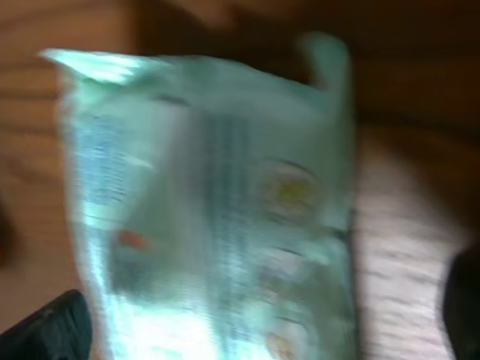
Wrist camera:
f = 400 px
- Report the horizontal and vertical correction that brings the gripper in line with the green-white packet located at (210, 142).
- left 1.1 cm and up 3.8 cm
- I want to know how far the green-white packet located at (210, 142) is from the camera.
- roughly 9.4 cm
